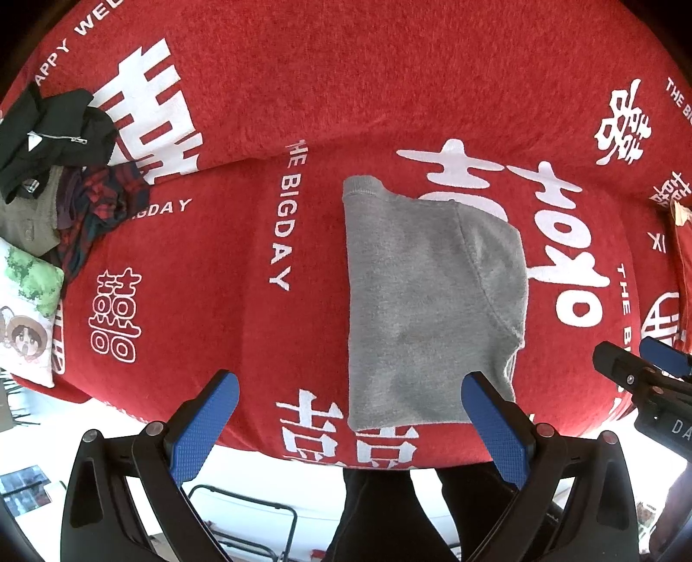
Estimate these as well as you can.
Q1. From where this photo was taken, how far away is the red sofa cover at (260,108)? Tell me briefly.
A1. 31.1cm or so.

Q2. Which is nearer in depth, the folded grey garment at (428,303) or point (257,176)? Tell me briefly.
A2. The folded grey garment at (428,303), it seems.

Q3. Which is further into the scene, point (478,292) or point (437,467)? Answer in a sentence.
A3. Point (437,467) is further away.

Q4. Point (303,481) or point (510,283): which one is nearer the camera? Answer in a sentence.
A4. I'd say point (510,283).

